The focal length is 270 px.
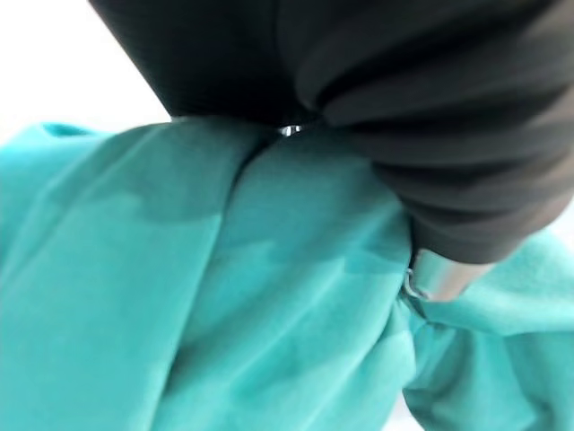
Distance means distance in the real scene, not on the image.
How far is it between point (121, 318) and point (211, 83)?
0.078m

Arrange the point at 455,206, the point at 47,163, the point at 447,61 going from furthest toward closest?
the point at 47,163 > the point at 455,206 > the point at 447,61

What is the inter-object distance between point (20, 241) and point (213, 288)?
0.059 meters

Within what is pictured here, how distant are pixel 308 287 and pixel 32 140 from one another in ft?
0.403

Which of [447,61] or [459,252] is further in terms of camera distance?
[459,252]

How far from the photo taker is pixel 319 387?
3.72 inches

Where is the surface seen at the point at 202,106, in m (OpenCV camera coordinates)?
(-0.034, -0.044, 0.101)

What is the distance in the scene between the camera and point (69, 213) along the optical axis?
84mm

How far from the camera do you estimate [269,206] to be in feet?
0.307

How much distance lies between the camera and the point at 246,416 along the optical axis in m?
0.092

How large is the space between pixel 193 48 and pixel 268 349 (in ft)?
0.316

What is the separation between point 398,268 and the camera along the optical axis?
105 mm

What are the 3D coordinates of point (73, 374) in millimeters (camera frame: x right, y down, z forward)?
(-60, 41, 74)

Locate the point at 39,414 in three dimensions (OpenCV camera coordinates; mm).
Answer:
(-67, 50, 70)

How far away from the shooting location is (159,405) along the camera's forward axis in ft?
0.271

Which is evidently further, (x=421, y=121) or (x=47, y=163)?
(x=47, y=163)

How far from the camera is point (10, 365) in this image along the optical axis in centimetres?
7.2

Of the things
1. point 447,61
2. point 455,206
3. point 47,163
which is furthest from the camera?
point 47,163

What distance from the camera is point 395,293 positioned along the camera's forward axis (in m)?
0.105

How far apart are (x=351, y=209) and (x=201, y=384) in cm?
7.5

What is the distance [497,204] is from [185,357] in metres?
0.102

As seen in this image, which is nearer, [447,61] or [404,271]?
[447,61]

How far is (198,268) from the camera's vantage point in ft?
0.283
